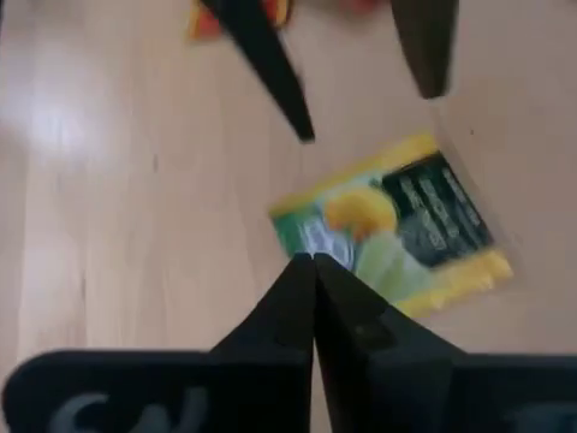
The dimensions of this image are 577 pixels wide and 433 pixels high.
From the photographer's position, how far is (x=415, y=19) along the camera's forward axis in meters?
0.10

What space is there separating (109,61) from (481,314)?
0.26 m

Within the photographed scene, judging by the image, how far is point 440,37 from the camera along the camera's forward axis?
97 mm

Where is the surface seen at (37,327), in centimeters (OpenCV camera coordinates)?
(-13.3, 5.9, 20.2)

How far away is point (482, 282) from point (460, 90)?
0.266 feet

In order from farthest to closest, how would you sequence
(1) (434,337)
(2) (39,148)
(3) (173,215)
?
(2) (39,148), (3) (173,215), (1) (434,337)

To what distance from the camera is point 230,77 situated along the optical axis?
213 mm

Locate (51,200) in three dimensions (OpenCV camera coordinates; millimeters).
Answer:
(-143, -10, 230)

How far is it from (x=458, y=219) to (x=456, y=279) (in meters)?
0.02

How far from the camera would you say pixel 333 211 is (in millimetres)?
168

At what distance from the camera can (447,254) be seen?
0.15 m

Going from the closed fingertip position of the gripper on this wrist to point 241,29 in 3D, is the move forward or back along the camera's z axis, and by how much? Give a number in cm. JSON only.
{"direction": "back", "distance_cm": 1.9}

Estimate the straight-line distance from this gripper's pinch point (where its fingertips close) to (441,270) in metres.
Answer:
0.06

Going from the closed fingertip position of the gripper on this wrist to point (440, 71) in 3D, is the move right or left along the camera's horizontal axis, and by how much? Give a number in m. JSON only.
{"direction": "right", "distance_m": 0.032}

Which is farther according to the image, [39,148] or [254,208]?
[39,148]

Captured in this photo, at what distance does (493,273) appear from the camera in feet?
0.46

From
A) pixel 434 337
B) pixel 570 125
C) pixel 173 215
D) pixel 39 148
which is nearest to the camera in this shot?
pixel 434 337

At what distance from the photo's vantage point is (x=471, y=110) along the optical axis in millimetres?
164

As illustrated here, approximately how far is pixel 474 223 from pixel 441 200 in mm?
14

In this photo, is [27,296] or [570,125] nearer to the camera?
[570,125]

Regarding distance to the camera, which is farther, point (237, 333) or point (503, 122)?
point (503, 122)

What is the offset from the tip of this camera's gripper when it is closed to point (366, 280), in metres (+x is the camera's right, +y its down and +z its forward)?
(0.024, 0.007, 0.045)

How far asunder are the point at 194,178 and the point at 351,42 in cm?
10.4

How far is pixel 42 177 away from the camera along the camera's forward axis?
0.24 metres

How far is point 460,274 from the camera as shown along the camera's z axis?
5.69 inches

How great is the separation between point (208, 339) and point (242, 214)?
0.06 meters

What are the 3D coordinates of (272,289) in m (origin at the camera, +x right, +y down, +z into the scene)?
(-0.004, 0.016, 0.084)
